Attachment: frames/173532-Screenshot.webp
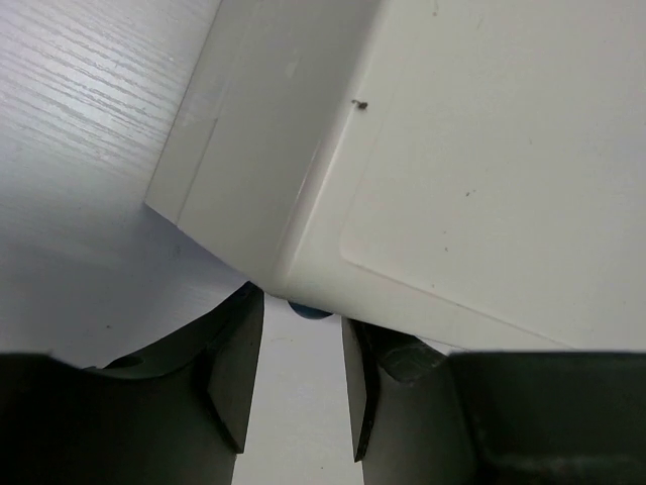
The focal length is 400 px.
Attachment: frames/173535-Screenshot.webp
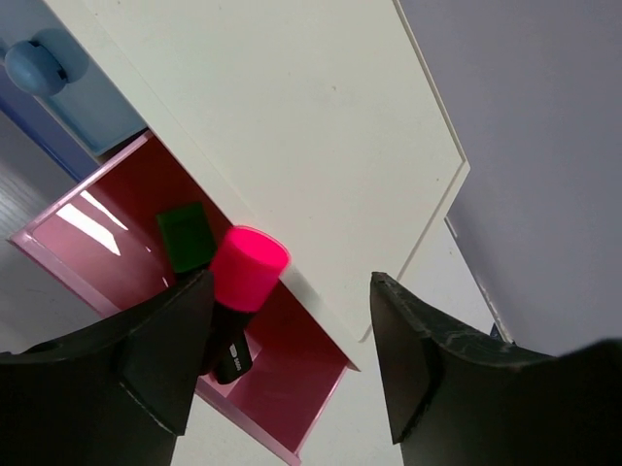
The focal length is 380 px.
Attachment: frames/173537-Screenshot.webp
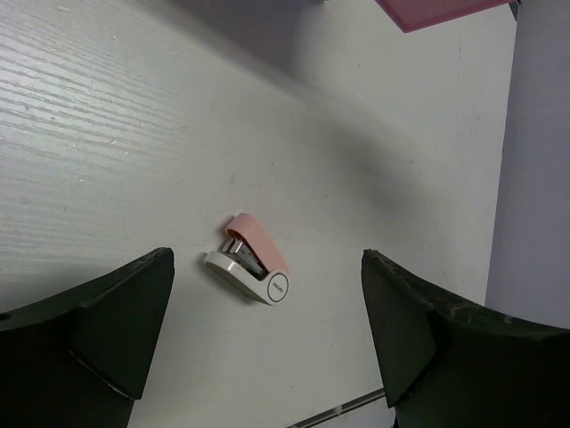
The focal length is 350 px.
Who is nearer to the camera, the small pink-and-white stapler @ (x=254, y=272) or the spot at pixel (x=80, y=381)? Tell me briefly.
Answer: The spot at pixel (x=80, y=381), I think.
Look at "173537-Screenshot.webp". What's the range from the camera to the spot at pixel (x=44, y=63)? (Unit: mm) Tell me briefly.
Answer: It's roughly 165 mm from the lens.
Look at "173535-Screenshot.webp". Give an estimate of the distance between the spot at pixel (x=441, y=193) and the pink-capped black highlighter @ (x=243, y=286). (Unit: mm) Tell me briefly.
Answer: Roughly 163 mm in a straight line.
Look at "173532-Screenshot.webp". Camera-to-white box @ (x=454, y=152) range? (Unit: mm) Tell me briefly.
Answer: Looks like 89 mm.
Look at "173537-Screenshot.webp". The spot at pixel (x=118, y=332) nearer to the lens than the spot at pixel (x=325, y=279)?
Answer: Yes.
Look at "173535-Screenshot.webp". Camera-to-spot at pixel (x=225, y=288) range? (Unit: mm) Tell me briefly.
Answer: 146 mm from the camera.
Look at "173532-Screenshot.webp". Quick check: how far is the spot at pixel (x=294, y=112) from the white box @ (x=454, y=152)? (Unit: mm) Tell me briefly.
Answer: My estimate is 37 mm.
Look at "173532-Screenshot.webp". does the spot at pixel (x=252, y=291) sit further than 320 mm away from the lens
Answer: No.
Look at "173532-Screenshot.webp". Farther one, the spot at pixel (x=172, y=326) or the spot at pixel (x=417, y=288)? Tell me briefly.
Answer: The spot at pixel (x=172, y=326) is deeper.
